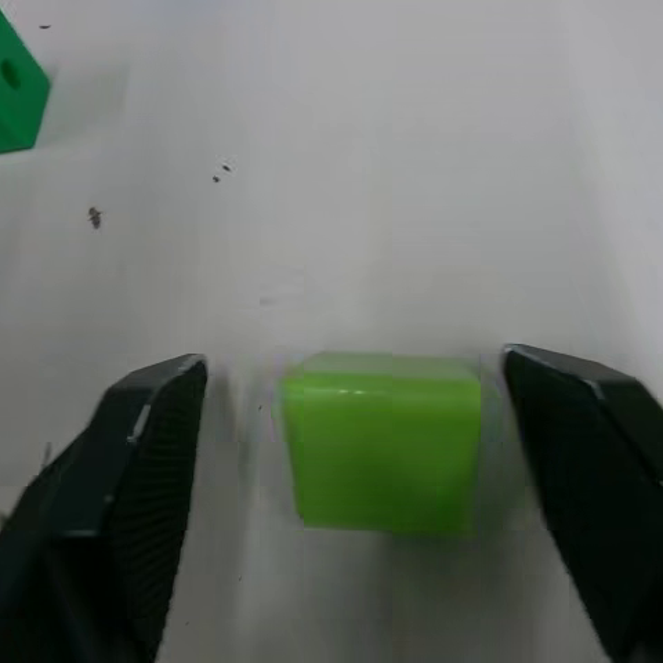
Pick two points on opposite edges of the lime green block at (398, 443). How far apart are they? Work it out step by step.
True size ≈ 3.0 cm
Opposite edges: (286, 440), (478, 446)
Apparent size = √((478 − 286)² + (446 − 440)²) = 192 px
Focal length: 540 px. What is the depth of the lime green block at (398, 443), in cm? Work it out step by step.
Depth = focal length × true size ÷ apparent size = 540 × 3.0 ÷ 192 = 8.4 cm
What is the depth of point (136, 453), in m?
0.066
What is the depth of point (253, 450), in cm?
10.3
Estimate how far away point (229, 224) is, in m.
0.130
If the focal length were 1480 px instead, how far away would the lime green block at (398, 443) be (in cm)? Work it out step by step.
Depth = focal length × true size ÷ apparent size = 1480 × 3.0 ÷ 192 = 23.1 cm
